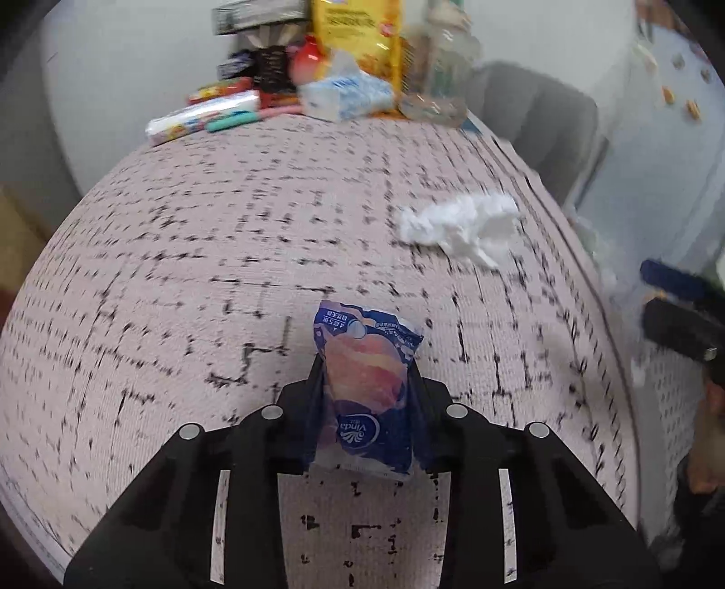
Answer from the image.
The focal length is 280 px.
Operator: Could you estimate how far the pink tablecloth @ (204, 253) is from the camera? [cm] No need to be exact. Number only. It may not be in the frame, in which case answer "missing".
Robot: 19
Operator: Taking depth into account, what's the distance between point (509, 269) and point (306, 157)? [cm] No need to be exact. Number only.
Robot: 24
